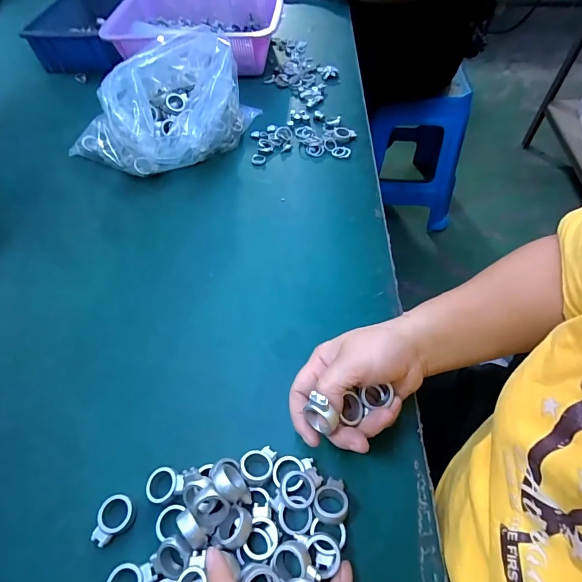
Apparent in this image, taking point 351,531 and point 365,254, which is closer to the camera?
point 351,531

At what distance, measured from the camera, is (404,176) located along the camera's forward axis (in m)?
1.644

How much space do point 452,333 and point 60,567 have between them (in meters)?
0.343

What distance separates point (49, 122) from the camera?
2.046 ft

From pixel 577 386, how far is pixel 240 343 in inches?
10.59

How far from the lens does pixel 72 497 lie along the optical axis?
0.296m

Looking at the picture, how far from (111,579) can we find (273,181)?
17.99 inches

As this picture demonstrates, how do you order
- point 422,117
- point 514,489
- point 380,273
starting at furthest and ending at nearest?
point 422,117
point 380,273
point 514,489

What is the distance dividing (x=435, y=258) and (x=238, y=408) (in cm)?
124.2

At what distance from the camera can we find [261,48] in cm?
62.9

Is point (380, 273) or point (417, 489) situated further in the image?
point (380, 273)

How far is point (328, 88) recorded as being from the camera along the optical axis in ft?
2.132

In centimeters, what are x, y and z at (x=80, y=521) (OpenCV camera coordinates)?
(-16.3, 17.9, 28.7)

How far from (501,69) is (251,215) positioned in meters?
2.006

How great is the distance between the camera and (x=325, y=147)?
21.61 inches

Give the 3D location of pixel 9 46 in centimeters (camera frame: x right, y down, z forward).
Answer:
(-61.4, -53.3, 80.8)

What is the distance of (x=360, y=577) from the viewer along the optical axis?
263 millimetres

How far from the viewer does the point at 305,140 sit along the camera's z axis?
560mm

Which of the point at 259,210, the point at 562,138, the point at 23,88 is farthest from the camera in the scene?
the point at 562,138

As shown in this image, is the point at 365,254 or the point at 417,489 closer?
the point at 417,489

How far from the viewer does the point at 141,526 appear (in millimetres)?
280

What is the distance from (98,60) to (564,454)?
34.77 inches

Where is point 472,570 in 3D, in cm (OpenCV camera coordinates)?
(11.7, 18.0, 23.8)
